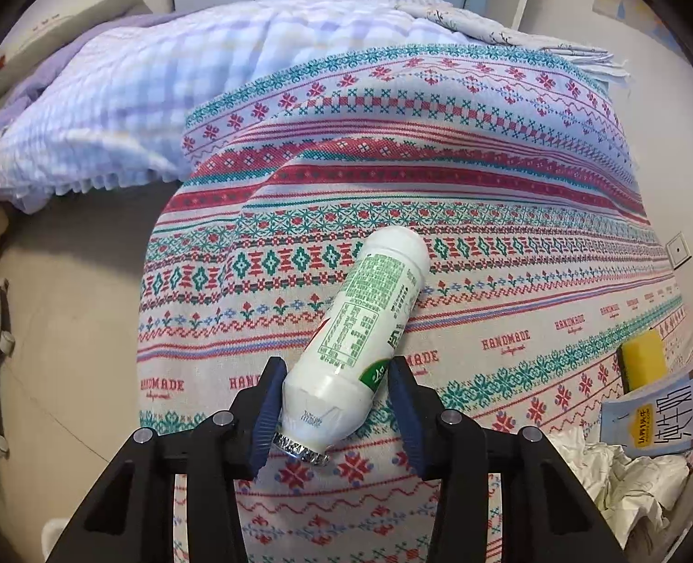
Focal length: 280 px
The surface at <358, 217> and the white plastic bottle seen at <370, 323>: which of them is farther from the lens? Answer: the surface at <358, 217>
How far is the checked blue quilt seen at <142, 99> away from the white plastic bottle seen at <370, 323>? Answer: roughly 34.1 cm
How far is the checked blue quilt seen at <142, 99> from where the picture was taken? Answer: roughly 20.3 cm
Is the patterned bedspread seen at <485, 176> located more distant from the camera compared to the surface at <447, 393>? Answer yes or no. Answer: yes
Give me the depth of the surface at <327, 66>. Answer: roughly 18.2 cm
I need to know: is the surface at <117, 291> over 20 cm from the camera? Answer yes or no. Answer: yes
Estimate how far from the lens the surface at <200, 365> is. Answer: roughly 12.8 cm
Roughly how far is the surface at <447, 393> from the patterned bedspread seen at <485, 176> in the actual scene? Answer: roughly 16.8 cm
